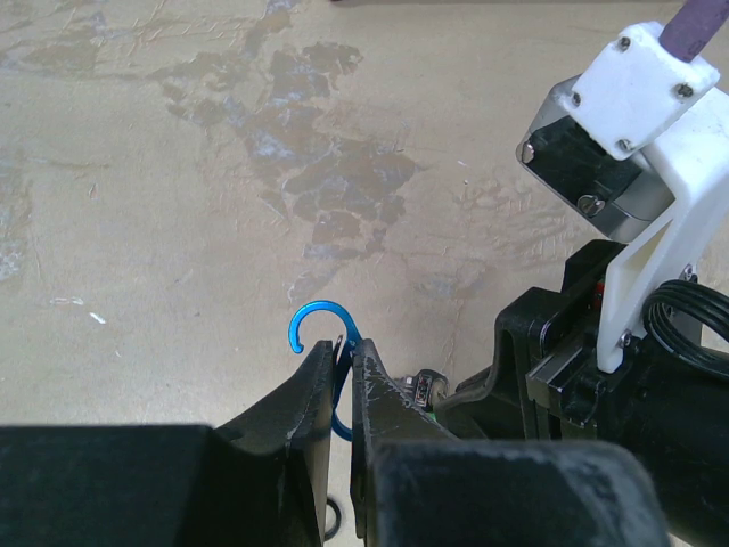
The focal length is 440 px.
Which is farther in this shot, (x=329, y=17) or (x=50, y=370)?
(x=329, y=17)

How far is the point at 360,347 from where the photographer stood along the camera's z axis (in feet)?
0.45

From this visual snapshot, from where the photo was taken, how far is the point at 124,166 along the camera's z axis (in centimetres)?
25.9

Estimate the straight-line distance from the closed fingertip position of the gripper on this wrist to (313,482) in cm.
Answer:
8.1

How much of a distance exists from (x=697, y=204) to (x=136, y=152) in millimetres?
274

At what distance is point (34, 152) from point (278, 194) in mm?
142

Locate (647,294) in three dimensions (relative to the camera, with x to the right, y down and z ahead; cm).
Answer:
(7.5, 0.5, 11.9)

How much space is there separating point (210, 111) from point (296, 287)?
12.3 centimetres

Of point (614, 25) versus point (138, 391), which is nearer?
point (138, 391)

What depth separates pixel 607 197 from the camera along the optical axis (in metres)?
0.12

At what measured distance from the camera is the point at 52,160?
25.4 cm

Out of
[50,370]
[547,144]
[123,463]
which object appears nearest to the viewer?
[123,463]

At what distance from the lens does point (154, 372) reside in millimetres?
241

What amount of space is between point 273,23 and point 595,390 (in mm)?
287

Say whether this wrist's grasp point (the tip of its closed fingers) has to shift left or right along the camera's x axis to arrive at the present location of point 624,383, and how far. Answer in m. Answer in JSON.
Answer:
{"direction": "right", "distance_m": 0.077}

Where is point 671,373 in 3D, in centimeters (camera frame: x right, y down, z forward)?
(8.2, 2.6, 12.0)

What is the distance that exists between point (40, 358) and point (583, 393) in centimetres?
26.3

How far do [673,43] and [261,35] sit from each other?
254 mm

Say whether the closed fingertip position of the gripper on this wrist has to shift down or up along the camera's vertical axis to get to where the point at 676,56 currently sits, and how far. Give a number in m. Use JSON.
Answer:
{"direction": "up", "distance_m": 0.074}

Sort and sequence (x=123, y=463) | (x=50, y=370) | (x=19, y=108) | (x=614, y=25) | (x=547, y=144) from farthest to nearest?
(x=614, y=25) → (x=19, y=108) → (x=50, y=370) → (x=547, y=144) → (x=123, y=463)

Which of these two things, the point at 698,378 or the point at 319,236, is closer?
the point at 698,378

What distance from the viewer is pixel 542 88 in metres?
0.30

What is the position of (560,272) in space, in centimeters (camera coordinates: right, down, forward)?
(12.1, -0.3, 28.1)

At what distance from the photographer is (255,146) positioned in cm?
27.1

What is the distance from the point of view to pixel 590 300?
0.14m

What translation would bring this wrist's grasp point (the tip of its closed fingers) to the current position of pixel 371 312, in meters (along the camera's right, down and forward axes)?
(0.009, -0.004, 0.114)

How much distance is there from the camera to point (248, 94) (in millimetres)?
276
